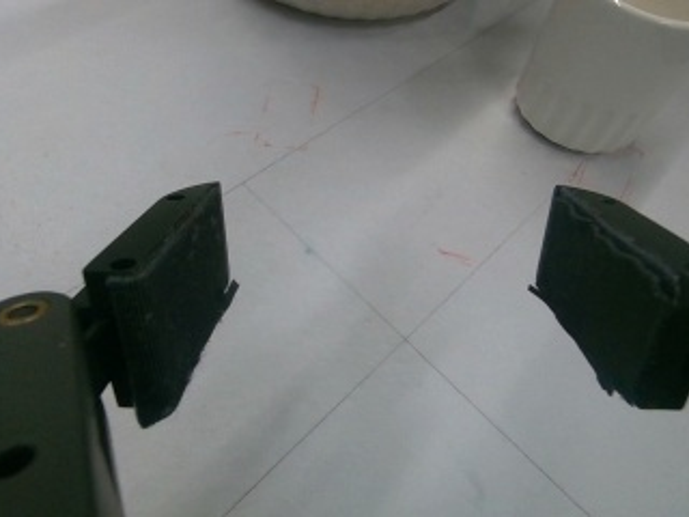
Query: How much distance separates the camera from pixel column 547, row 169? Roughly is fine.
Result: Close to 21 cm.
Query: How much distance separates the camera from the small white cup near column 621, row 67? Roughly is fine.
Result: Close to 18 cm.
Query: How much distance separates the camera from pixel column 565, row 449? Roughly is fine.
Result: Close to 15 cm.
